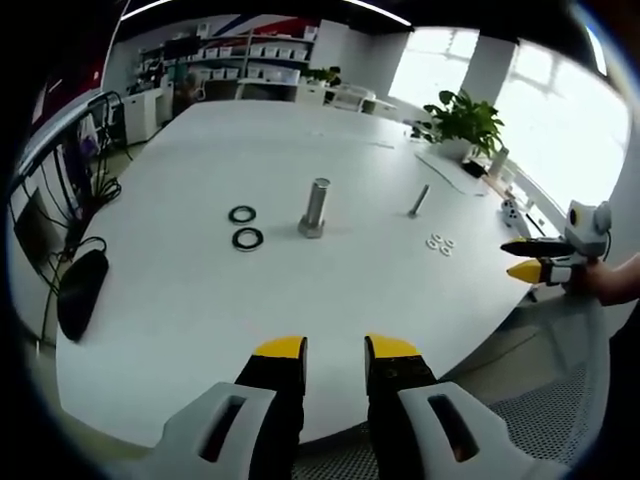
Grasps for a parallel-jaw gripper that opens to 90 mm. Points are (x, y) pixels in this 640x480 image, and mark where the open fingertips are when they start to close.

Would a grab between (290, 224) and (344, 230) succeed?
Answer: No

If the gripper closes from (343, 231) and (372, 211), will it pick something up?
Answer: No

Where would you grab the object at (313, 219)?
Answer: [[300, 216], [334, 197]]

